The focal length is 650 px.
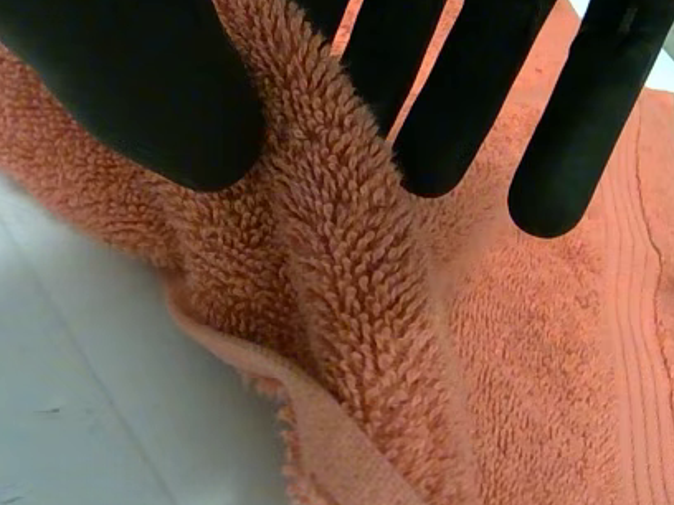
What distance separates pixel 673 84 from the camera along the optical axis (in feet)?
1.566

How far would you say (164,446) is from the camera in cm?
12.4

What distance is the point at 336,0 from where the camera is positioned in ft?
0.420

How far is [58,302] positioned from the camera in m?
0.126

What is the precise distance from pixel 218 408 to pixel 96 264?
38 mm

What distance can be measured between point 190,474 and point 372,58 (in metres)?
0.088

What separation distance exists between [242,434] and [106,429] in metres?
0.027

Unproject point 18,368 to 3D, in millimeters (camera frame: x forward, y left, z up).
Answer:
(117, 57, -21)

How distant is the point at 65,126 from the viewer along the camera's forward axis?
0.125 m

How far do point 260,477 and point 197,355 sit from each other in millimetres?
27

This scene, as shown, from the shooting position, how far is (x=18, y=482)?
0.110 metres

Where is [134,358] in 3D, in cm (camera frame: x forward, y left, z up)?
(12.9, 3.9, -2.1)

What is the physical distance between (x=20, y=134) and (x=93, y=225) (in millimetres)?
22

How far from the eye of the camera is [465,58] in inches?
4.80

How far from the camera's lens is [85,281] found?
5.13 inches

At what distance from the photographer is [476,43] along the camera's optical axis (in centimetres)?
12.1

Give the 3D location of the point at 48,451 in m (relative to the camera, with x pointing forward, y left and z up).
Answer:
(0.114, 0.050, -0.034)

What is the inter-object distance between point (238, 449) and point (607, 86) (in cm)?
9.8
